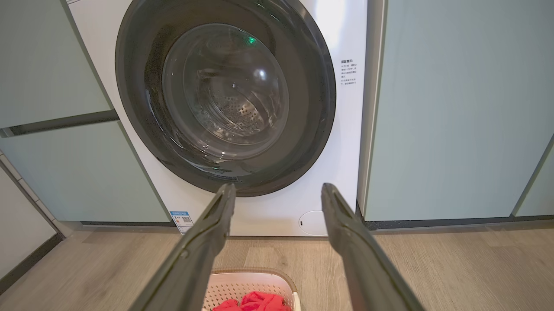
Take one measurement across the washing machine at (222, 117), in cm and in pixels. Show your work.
Physical size ≈ 59.6 cm
Endpoints: (120, 117), (361, 117)
Size in the image = 361 - 120 = 241 px
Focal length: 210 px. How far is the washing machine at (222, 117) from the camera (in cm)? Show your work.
Depth = focal length · physical size / size in the image = 210 · 59.6 / 241 = 51.9 cm
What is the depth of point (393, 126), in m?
0.493
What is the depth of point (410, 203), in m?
0.594
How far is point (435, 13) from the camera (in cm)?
38.3
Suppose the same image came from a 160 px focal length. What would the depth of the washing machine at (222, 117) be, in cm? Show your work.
Depth = focal length · physical size / size in the image = 160 · 59.6 / 241 = 39.6 cm
